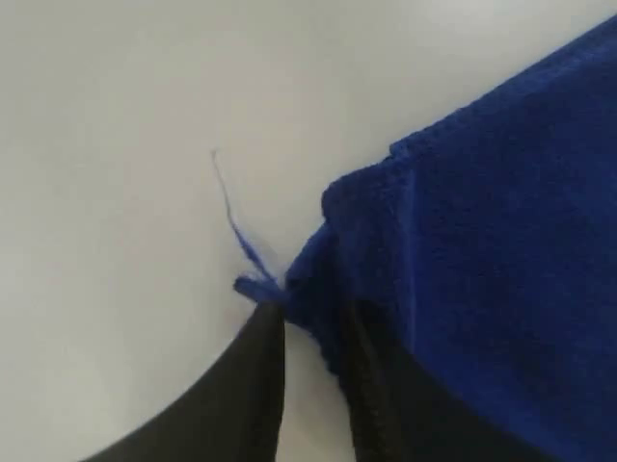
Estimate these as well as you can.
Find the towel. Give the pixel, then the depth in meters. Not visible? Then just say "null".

column 501, row 192, 0.15 m

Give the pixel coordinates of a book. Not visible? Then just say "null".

null

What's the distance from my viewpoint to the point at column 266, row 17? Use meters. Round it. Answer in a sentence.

The z-distance from the camera to the point at column 266, row 17 is 0.17 m.

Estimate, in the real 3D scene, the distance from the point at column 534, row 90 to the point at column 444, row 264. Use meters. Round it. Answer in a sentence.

The distance from the point at column 534, row 90 to the point at column 444, row 264 is 0.06 m.

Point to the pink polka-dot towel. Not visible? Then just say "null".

null

